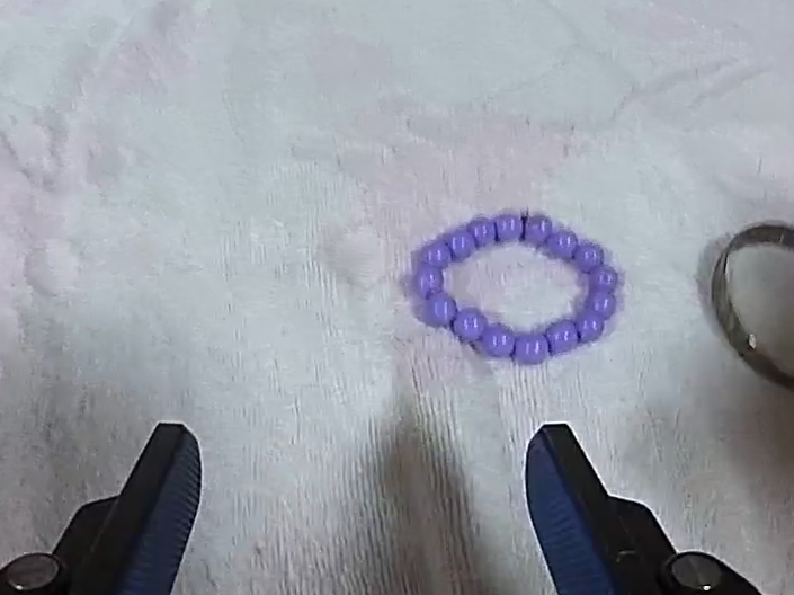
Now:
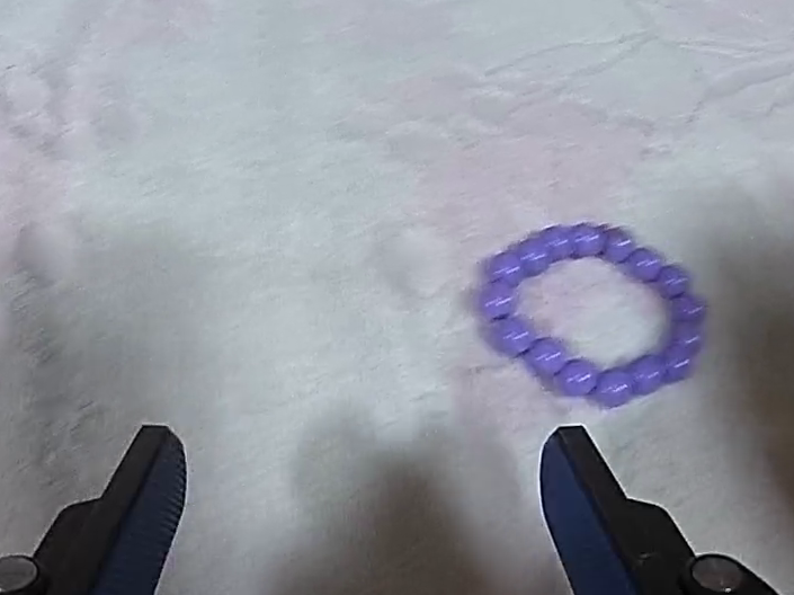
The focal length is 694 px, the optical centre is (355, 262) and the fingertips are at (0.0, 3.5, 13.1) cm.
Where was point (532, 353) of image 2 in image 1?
[455, 322]
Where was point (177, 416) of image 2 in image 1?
[162, 397]
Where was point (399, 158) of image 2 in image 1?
[344, 172]
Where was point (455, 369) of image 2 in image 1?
[392, 341]
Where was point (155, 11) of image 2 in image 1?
[137, 65]
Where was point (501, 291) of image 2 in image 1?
[430, 273]
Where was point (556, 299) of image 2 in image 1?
[481, 278]
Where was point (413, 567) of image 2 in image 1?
[373, 547]
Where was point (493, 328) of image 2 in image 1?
[424, 305]
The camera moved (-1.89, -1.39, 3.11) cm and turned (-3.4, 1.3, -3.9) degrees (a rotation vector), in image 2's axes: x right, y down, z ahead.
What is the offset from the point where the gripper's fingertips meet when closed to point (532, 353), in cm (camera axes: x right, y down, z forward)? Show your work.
In image 1: (455, 322)
Lens distortion: small
Corrected for the turn = (455, 322) rotated by (3.4, -1.3, 3.9) degrees = (436, 287)
Disparity in x = 436 - 532 = -96 px
Pixels from centre = 436 - 355 = 81 px
Depth = (focal length × move right - pixels from centre × move ahead) / disparity = (694 × (-1.89) - 81 × 3.11) / (-96) = (-1311.66 - 251.91) / (-96) = -1563.57 / (-96) = 16.3 cm
Right of the camera ≈ 4.3 cm
Down from the camera ≈ 2.2 cm
Offset = (right, down, depth) - fingertips = (4.3, 2.2, 16.3) - (0.0, 3.5, 13.1) = (4.3, -1.3, 3.2) cm
Would the fingertips close on that exact spot? no
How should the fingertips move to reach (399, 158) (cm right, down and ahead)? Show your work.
In image 1: (344, 172)
Lens distortion: small
Corrected for the turn = (344, 172) rotated by (3.4, -1.3, 3.9) degrees = (336, 129)
Disparity in x = 336 - 399 = -63 px
Pixels from centre = 336 - 355 = -19 px
Depth = (focal length × move right - pixels from centre × move ahead) / disparity = (694 × (-1.89) - (-19) × 3.11) / (-63) = (-1311.66 - (-59.09)) / (-63) = -1252.57 / (-63) = 19.9 cm
Right of the camera = (x - centre x) × depth / focal length = (399 - 355) × 19.9 / 694 = 1.3 cm
Down from the camera = (y - centre y) × depth / focal length = (158 - 262) × 19.9 / 694 = -3.0 cm
Offset = (right, down, depth) - fingertips = (1.3, -3.0, 19.9) - (0.0, 3.5, 13.1) = (1.3, -6.5, 6.8) cm
Would the fingertips close on that exact spot? no
